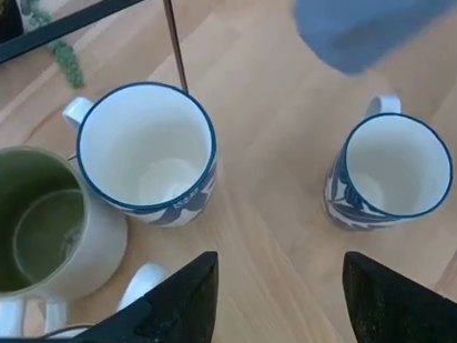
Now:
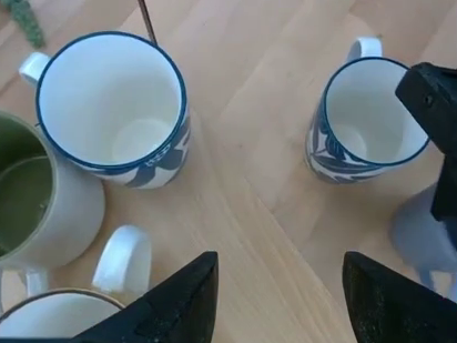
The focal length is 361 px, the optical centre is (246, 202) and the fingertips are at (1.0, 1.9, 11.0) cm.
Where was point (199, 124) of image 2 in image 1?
[222, 169]
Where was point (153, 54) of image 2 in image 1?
[186, 103]
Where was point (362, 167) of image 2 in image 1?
[380, 217]
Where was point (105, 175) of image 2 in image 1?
[134, 214]
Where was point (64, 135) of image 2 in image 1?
[99, 175]
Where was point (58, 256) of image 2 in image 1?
[78, 289]
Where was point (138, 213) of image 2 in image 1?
[159, 251]
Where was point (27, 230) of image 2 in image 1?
[55, 262]
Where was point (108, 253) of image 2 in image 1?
[130, 291]
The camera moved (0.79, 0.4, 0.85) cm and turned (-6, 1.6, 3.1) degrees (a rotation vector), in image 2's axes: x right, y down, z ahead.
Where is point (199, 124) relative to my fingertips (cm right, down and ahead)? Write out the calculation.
In image 1: (222, 169)
Lens distortion: small
Corrected for the turn = (222, 169) rotated by (6, -1.6, -3.1) degrees = (209, 132)
Disparity in x = 209 - 199 = 10 px
Pixels from centre = 209 - 246 = -37 px
Depth = (focal length * move right - pixels from centre * move ahead) / disparity = (361 * 0.79 - (-37) * 0.85) / 10 = (285.19 - (-31.45)) / 10 = 316.64 / 10 = 31.7 cm
Right of the camera = (x - centre x) * depth / focal length = (199 - 246) * 31.7 / 361 = -4.1 cm
Down from the camera = (y - centre y) * depth / focal length = (124 - 202) * 31.7 / 361 = -6.8 cm
From the fingertips = (right, down, depth) - fingertips = (-4.1, -6.8, 31.7) - (1.0, 1.9, 11.0) = (-5.1, -8.7, 20.7) cm
Between the fingers? no
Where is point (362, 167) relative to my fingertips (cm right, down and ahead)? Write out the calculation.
In image 1: (380, 217)
Lens distortion: small
Corrected for the turn = (380, 217) rotated by (6, -1.6, -3.1) degrees = (369, 172)
Disparity in x = 369 - 362 = 7 px, too small to triangulate
Depth by eye ≈ 26.8 cm
Right of the camera = (x - centre x) * depth / focal length = (362 - 246) * 26.8 / 361 = 8.6 cm
Down from the camera = (y - centre y) * depth / focal length = (167 - 202) * 26.8 / 361 = -2.6 cm
From the fingertips = (right, down, depth) - fingertips = (8.6, -2.6, 26.8) - (1.0, 1.9, 11.0) = (7.6, -4.5, 15.8) cm
Between the fingers? no
